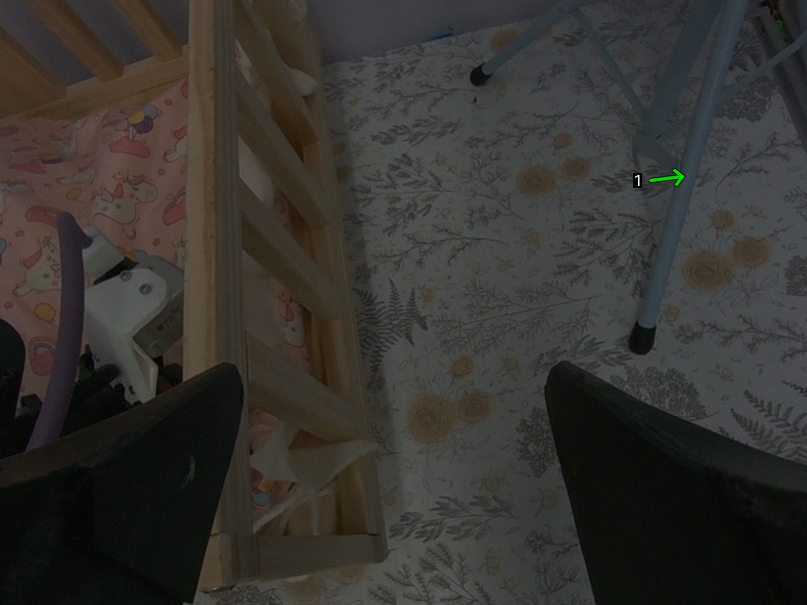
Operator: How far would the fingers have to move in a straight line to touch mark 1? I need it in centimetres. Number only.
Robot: 34.0
